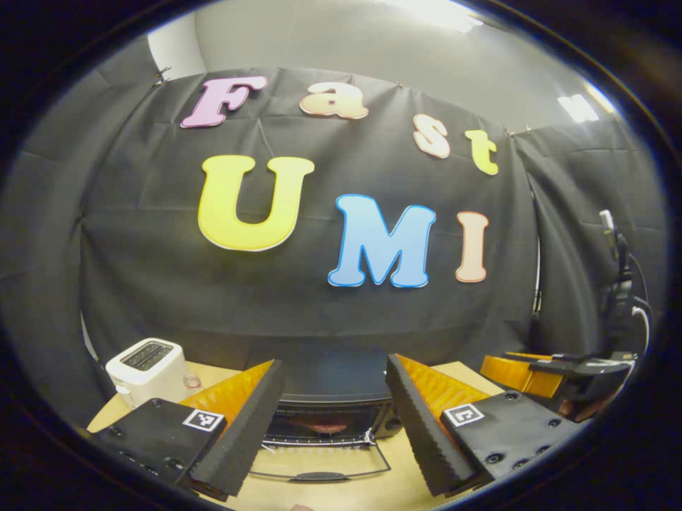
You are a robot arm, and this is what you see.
Prompt: how far is point 391,363 from point 233,306 in real life
(in inches) Tell me briefly.
Response: roughly 24.2 inches

Prompt: how far is point 475,304 from point 431,237 in real life
(in inches) Tell me briefly.
Response: roughly 15.7 inches

Prompt: how far is point 466,184 from point 425,176 in real life
(in inches) Tell me briefly.
Response: roughly 8.8 inches

Prompt: Find the depth of point 233,306. (in inches) Answer in a sentence.
Response: That's 24.4 inches.

Prompt: How much distance separates the camera from point 466,184, in inches? Tell me briefly.
Response: 32.4 inches, roughly.

Prompt: From where this photo was taken, how far away is point 425,176, in inches? Tell me briefly.
Response: Close to 30.5 inches.

